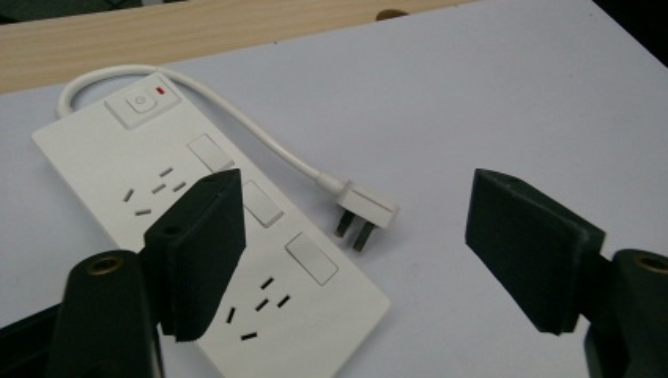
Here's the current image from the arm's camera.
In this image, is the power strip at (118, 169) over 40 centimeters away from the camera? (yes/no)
No

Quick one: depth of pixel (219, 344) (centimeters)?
Maybe 16.3 centimeters.

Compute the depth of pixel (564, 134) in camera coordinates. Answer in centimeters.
Looks like 29.7 centimeters.

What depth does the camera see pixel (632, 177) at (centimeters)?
That's 28.8 centimeters.

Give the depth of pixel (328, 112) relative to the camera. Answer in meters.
It's about 0.265 meters away.

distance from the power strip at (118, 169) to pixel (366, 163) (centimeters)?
The distance is about 15.7 centimeters.

